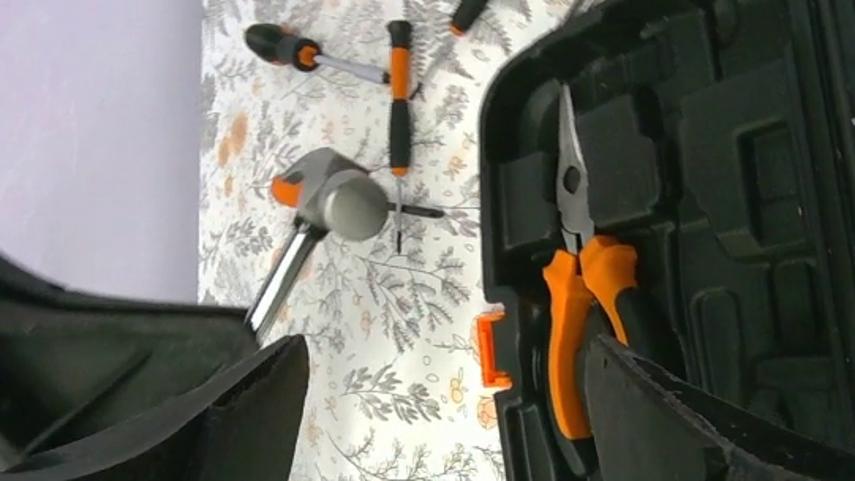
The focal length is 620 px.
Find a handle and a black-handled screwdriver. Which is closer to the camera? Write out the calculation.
Handle: pixel (571, 298), depth: about 25.4 cm
Black-handled screwdriver: pixel (399, 29), depth: about 37.6 cm
Compare the depths: 25.4 < 37.6
Closer to the camera: handle
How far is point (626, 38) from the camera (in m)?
0.249
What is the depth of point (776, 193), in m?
0.198
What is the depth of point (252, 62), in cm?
57.4
